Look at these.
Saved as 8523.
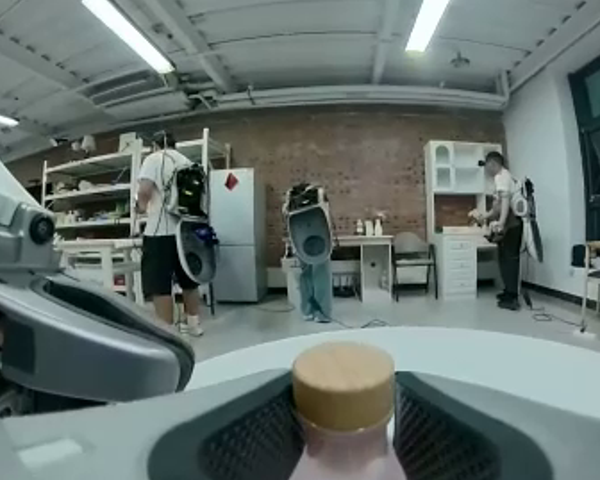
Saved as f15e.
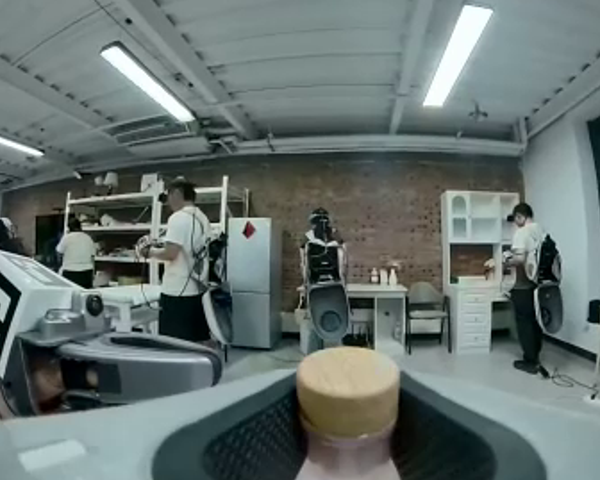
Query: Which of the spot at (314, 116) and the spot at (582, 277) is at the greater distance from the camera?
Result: the spot at (314, 116)
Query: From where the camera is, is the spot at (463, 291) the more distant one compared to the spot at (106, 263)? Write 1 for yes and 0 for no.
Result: 0
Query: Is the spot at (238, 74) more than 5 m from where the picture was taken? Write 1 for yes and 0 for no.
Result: 0
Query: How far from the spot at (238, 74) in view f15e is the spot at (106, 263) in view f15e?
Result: about 3.29 m
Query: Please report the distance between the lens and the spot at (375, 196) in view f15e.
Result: about 3.34 m
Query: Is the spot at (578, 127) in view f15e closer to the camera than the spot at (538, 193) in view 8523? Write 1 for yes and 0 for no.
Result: 1
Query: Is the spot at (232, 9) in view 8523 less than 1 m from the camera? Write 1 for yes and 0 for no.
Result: 0
